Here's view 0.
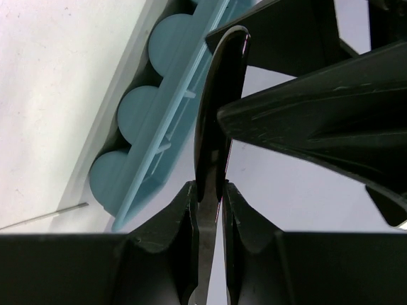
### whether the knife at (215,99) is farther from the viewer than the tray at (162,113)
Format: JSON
{"result": false}

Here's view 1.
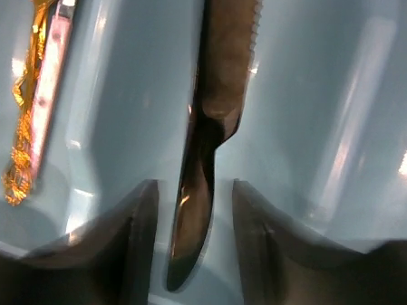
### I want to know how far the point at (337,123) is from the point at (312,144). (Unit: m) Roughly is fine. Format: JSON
{"result_m": 0.02}

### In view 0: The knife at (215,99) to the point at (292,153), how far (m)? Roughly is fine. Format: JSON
{"result_m": 0.04}

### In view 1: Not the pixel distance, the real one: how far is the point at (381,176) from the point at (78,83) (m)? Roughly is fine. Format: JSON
{"result_m": 0.18}

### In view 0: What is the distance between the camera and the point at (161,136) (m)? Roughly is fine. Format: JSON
{"result_m": 0.42}

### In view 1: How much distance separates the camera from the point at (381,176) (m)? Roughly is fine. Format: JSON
{"result_m": 0.22}

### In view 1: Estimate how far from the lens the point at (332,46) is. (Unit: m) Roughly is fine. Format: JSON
{"result_m": 0.18}

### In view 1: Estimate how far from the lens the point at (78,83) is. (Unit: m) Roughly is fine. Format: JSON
{"result_m": 0.17}

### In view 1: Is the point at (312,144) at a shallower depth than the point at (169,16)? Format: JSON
{"result": true}

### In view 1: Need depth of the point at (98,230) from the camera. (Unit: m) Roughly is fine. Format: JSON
{"result_m": 0.09}

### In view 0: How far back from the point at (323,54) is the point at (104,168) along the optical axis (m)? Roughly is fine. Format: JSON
{"result_m": 0.28}

